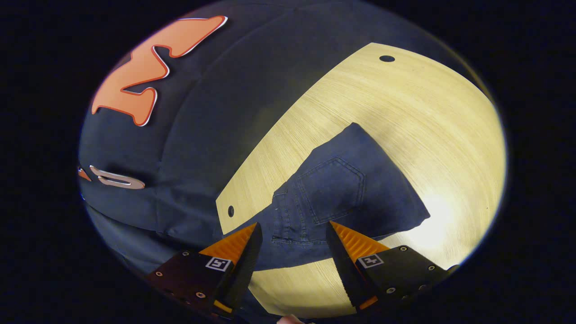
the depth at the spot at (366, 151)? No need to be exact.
22 centimetres.
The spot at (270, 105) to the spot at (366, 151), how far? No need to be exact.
33 centimetres.
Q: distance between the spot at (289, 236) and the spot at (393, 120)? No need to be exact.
36 centimetres.
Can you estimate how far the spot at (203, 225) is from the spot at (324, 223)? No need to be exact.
86 centimetres.
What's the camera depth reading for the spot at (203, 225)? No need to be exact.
74 centimetres.
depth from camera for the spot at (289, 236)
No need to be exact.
29 centimetres.
